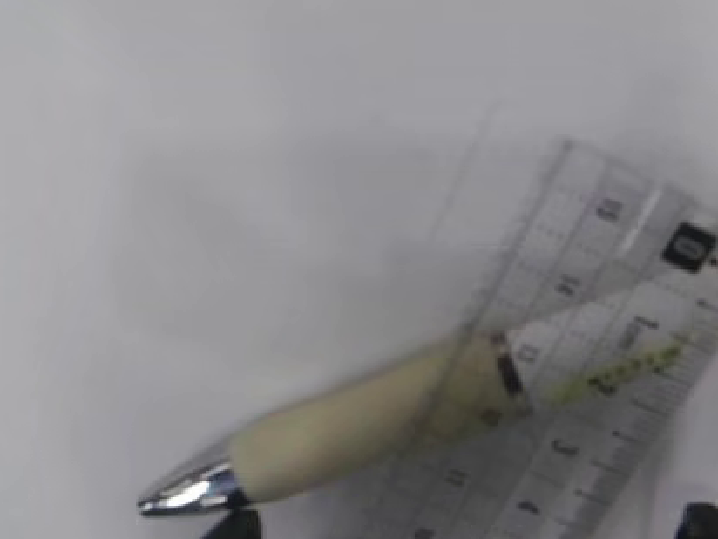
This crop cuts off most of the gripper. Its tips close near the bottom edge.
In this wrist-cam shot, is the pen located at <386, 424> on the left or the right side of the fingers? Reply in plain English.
In the photo, the pen located at <386, 424> is found to the left of the gripper.
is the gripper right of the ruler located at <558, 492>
No.
